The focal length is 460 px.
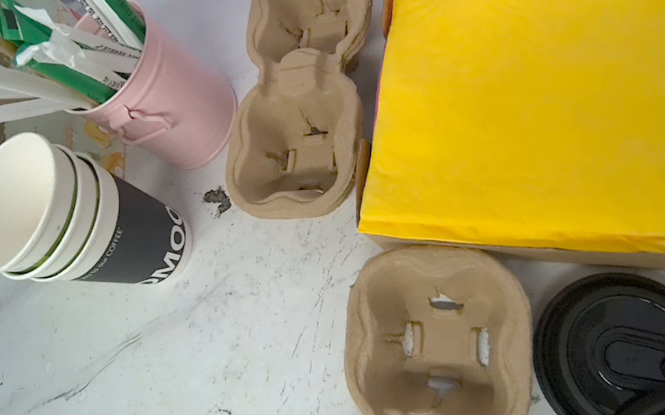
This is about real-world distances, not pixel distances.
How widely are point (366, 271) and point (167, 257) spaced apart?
179mm

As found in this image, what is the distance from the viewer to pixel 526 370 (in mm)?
245

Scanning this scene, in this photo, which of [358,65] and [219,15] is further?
[219,15]

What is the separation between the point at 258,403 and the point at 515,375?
0.190m

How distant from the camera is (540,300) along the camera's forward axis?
292 millimetres

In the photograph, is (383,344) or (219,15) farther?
(219,15)

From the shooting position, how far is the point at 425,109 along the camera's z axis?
0.975ft

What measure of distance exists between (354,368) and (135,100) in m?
0.235

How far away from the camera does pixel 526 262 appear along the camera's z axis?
0.301 metres

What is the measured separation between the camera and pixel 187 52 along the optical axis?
0.377 m

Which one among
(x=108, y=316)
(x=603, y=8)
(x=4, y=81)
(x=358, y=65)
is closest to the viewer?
(x=4, y=81)

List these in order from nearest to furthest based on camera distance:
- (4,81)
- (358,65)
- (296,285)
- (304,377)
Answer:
(4,81) → (304,377) → (296,285) → (358,65)

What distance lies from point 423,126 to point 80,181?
222mm

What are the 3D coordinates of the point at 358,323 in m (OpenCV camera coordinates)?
(0.016, 0.067, 0.288)

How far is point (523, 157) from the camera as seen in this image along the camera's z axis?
0.870ft

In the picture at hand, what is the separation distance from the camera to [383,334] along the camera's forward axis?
29.5 cm

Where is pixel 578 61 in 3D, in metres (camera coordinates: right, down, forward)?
(0.143, -0.079, 0.267)

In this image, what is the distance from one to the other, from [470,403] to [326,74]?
0.232m

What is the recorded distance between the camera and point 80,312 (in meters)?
0.444

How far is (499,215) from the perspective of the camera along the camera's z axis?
0.259 meters

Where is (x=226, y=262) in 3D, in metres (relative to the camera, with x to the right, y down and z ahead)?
(-0.089, 0.044, 0.392)

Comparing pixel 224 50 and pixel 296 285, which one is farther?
pixel 224 50

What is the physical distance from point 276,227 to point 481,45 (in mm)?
201
